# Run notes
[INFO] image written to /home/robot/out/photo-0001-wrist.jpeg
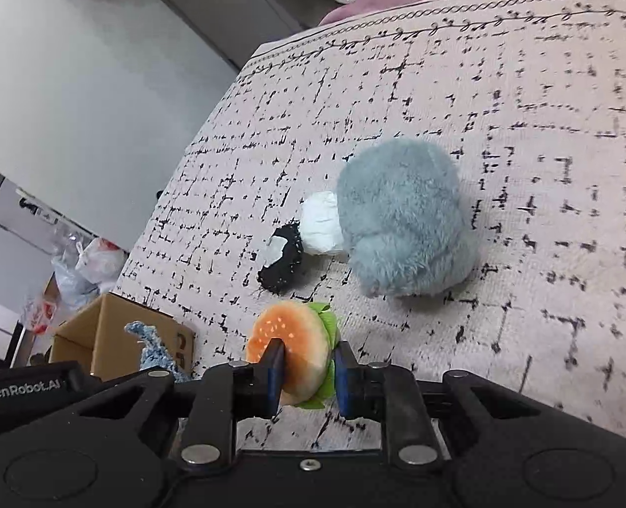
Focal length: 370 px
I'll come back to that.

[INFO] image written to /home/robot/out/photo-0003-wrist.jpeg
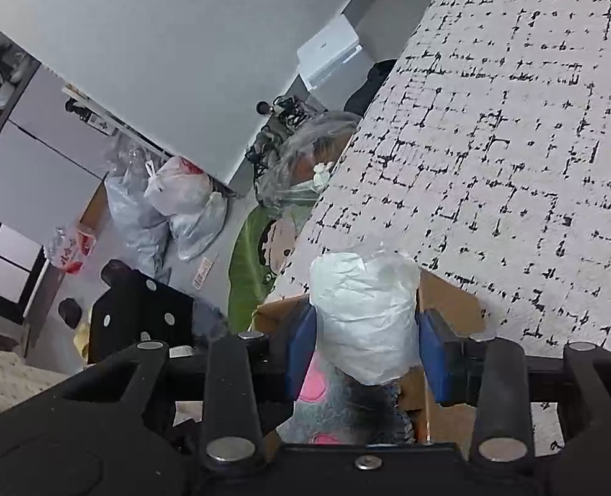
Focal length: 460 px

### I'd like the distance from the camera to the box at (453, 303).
Around 29.1 cm.

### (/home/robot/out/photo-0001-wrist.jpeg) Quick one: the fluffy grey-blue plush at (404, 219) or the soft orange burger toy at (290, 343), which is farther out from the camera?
The fluffy grey-blue plush is further.

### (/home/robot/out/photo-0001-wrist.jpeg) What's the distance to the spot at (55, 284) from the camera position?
Somewhere near 210.2 cm.

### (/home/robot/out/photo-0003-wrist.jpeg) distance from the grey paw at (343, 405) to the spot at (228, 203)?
approx 127.3 cm

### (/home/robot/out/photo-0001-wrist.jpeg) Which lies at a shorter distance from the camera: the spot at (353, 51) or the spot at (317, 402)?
Going with the spot at (317, 402).

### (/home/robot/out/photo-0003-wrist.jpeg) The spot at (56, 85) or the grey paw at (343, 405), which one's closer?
The grey paw at (343, 405), by the look of it.

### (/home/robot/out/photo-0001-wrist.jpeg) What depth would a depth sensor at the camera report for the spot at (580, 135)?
Roughly 18.7 cm from the viewpoint.

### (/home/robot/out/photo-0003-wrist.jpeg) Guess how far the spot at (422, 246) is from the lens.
It's roughly 39.5 cm from the lens.

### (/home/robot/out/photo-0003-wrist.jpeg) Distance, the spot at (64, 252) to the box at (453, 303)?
They're about 237.4 cm apart.

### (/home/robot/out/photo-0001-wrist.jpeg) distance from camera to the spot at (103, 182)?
127.3 cm from the camera.

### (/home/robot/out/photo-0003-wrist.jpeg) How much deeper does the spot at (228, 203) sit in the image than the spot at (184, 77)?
Around 21.3 cm deeper.

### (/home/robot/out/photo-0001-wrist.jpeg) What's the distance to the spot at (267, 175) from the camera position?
It's about 37.7 cm away.

